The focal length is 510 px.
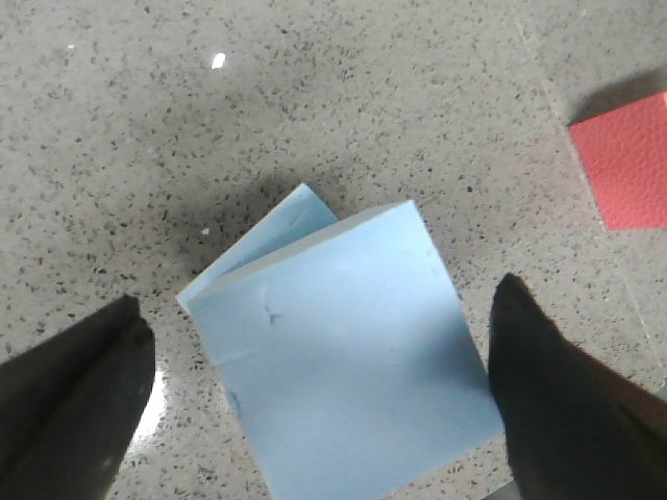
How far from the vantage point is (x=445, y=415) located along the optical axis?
0.121 meters

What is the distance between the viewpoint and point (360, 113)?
0.247m

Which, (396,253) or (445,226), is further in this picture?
(445,226)

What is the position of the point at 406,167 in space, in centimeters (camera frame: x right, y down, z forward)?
(3.6, -2.9, 25.1)

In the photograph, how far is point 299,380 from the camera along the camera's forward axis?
0.379 ft

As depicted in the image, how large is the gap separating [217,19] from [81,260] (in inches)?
4.81

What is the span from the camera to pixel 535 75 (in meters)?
0.270

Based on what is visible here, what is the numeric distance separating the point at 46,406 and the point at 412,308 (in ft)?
0.255

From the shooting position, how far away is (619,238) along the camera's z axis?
0.275 m

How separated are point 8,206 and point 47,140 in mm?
31

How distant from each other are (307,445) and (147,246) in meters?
0.136

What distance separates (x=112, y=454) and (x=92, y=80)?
182 millimetres

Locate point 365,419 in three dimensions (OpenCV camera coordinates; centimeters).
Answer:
(0.7, 4.4, 11.8)

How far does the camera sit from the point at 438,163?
255mm

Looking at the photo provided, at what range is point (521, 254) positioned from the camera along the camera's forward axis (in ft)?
0.860

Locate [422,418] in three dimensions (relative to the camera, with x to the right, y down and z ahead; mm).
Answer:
(21, 45, 120)

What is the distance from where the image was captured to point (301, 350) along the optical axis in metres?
0.116

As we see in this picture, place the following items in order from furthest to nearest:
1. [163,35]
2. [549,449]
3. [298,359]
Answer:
[163,35]
[298,359]
[549,449]

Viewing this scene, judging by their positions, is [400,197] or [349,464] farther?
[400,197]

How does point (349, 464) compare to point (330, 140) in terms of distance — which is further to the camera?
point (330, 140)

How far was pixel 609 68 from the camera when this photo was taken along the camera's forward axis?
28.0cm

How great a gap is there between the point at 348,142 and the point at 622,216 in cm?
14.4

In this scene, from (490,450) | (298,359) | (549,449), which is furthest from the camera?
(490,450)
